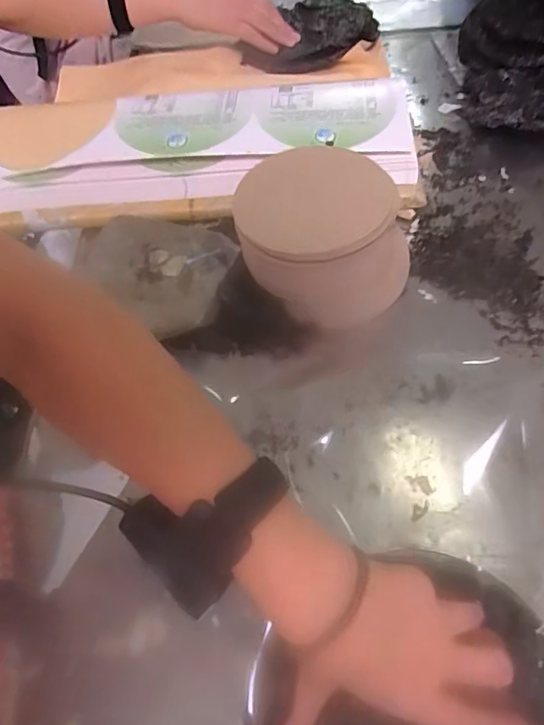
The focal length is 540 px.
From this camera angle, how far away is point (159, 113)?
23.05 inches

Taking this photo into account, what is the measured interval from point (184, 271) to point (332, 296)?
146 millimetres

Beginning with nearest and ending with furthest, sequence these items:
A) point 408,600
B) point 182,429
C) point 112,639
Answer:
point 182,429 → point 408,600 → point 112,639

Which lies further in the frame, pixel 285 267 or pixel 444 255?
pixel 444 255

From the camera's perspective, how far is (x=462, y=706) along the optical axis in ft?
1.04

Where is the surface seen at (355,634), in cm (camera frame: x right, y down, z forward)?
(4.5, 13.9, 30.1)

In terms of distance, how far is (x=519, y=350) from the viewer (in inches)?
17.98

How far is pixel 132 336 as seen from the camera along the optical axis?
288mm

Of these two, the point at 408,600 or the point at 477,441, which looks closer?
the point at 408,600

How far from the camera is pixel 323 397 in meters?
0.47

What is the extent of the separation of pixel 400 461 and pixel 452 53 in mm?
595

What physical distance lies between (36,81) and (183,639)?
96.3 centimetres

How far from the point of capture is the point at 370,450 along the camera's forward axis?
0.43 metres

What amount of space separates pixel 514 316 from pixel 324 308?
174 millimetres

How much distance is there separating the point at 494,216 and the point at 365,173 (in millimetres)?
174

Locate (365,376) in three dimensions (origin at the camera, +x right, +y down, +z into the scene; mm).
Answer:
(82, 10, 469)

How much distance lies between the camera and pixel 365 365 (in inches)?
18.67

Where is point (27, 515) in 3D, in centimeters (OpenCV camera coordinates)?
(-17.6, 10.8, 43.3)

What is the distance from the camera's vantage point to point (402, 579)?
12.63 inches

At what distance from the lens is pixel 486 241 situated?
1.723 ft

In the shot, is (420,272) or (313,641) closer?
(313,641)

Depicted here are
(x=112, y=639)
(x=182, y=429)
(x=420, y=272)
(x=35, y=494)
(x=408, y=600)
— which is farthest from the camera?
(x=420, y=272)

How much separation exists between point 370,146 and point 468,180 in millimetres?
123
